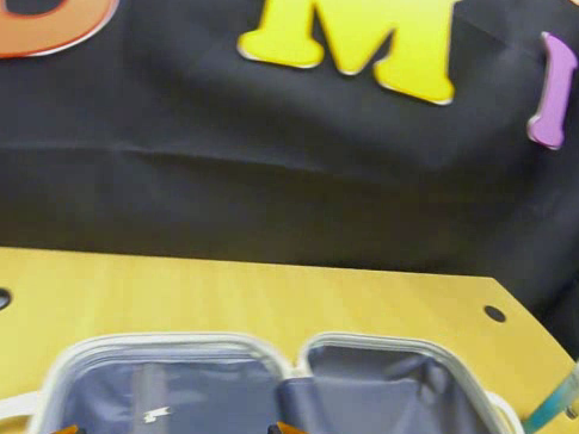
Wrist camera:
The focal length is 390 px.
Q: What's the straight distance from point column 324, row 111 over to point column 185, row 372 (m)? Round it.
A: ~0.40 m
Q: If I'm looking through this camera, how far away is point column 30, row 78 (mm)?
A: ~352 mm
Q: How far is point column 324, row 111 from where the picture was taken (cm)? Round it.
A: ~50 cm
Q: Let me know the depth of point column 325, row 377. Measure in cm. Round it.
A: ~34 cm
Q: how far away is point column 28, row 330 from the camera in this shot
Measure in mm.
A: ~313 mm
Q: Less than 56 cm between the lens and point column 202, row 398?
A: Yes
